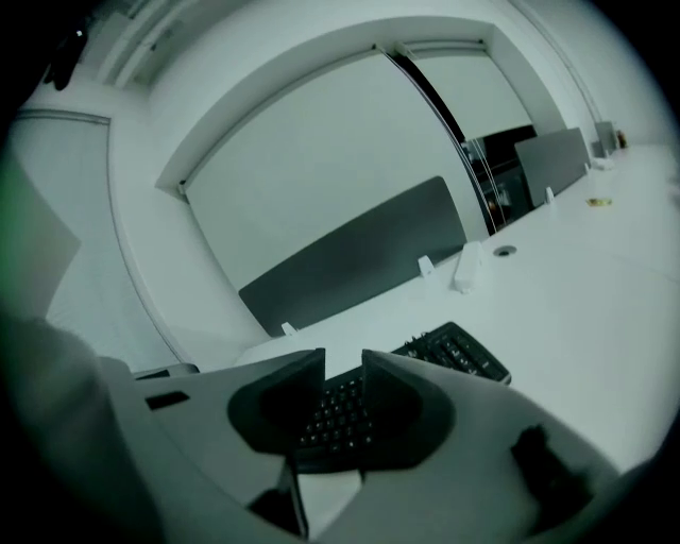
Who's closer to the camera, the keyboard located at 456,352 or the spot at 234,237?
keyboard located at 456,352
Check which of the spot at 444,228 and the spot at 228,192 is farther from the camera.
spot at 228,192
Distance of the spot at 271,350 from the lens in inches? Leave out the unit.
21.6
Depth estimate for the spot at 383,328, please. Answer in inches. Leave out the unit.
14.2
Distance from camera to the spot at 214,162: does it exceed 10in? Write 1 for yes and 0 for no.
1
